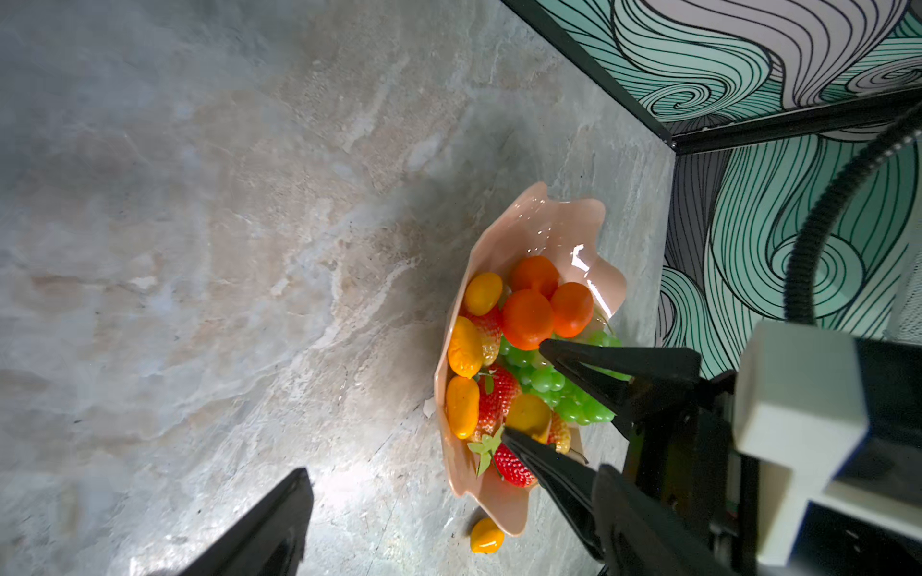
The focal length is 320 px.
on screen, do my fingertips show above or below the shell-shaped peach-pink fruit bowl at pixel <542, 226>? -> Below
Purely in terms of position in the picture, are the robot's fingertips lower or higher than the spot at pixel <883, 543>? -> Higher
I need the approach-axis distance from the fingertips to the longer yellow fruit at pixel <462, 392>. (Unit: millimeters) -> 102 mm
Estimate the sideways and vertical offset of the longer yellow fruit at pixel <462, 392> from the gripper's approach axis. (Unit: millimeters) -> Right by 6 mm / down by 63 mm
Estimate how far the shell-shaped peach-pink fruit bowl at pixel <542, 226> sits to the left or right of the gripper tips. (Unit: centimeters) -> Right by 7.4 cm
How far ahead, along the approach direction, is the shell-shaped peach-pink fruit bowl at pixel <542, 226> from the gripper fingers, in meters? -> 0.203 m
